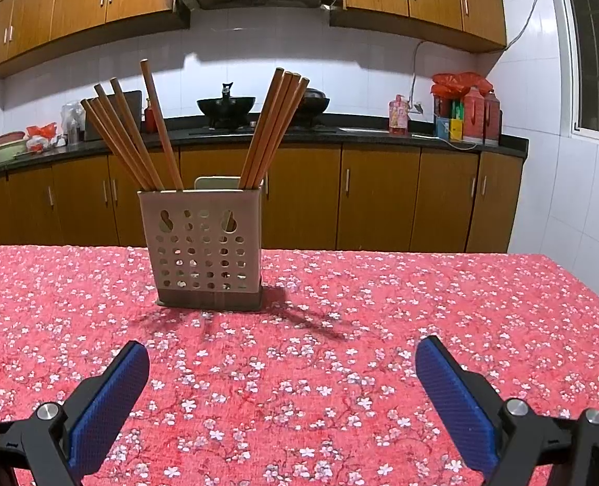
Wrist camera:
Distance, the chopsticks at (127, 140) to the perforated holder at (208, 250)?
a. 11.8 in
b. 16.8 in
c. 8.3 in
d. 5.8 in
d
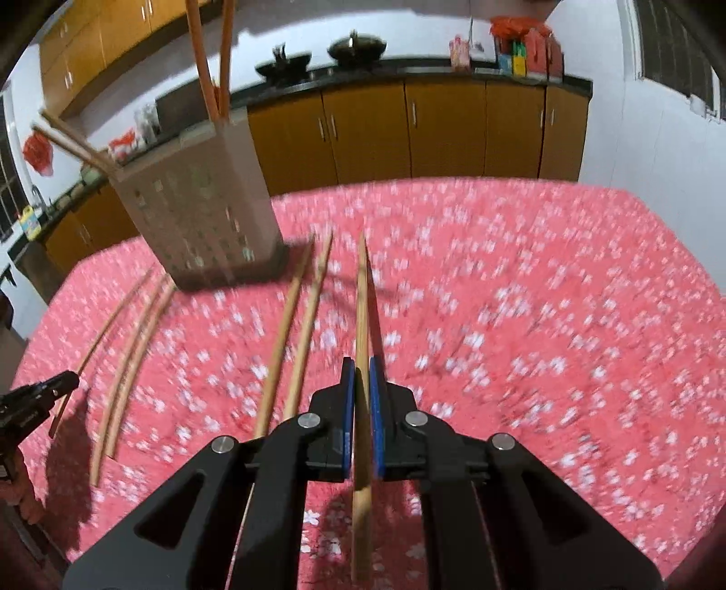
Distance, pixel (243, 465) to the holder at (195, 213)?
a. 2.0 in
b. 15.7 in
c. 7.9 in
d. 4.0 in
c
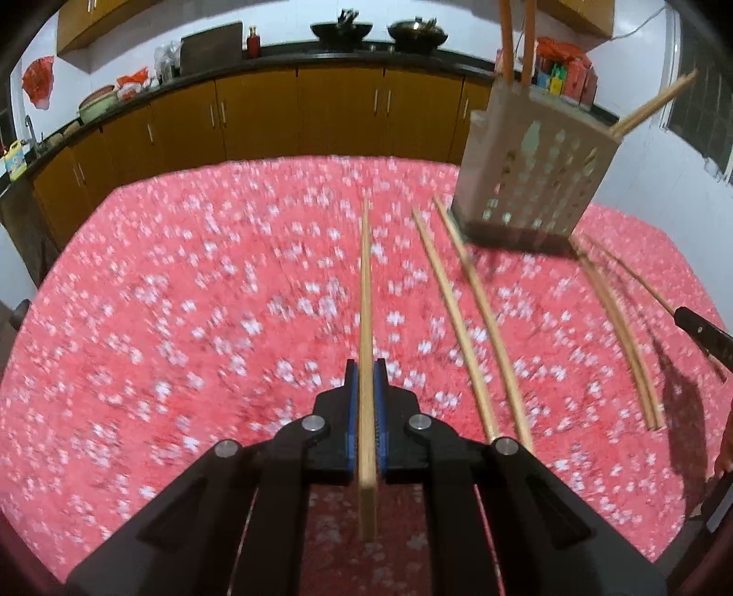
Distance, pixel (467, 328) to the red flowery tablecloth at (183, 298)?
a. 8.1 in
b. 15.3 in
a
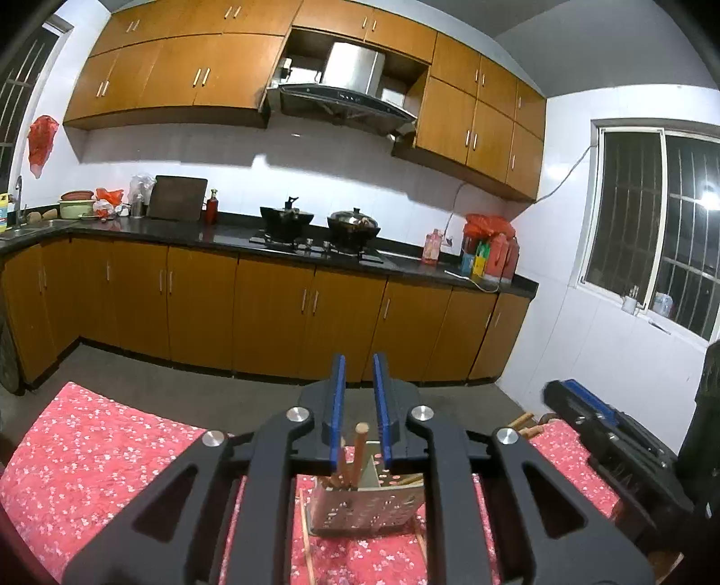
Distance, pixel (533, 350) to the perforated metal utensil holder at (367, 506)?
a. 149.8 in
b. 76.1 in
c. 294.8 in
b
